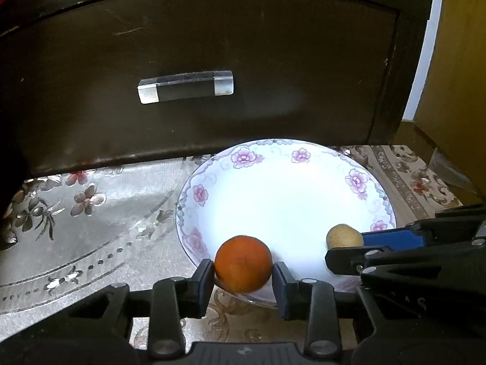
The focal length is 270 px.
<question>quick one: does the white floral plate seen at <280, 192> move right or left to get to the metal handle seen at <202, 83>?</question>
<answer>left</answer>
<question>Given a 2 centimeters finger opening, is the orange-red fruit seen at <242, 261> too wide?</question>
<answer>yes</answer>
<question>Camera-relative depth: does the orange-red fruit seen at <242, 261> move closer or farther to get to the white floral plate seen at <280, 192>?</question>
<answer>farther</answer>
